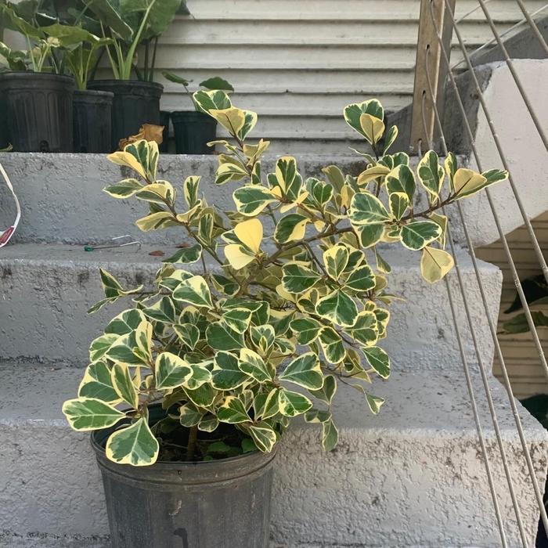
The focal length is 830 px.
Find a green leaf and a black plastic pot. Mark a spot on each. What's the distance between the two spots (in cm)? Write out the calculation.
Green leaf: pixel (91, 414), depth ≈ 104.9 cm
Black plastic pot: pixel (187, 499), depth ≈ 118.9 cm
Gap in the image plane ≈ 18.2 cm
Depth gap = 118.9 − 104.9 = 14.0 cm
Total distance = √(gap in the image plane² + depth gap²) = √(18.2² + 14.0²) = 23.0 cm
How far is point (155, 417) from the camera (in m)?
1.307
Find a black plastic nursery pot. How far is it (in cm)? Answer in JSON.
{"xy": [130, 106], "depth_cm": 249.8}
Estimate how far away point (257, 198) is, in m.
1.149
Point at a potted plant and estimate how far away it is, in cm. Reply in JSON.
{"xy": [247, 326], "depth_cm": 115.4}
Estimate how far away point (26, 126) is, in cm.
220.1
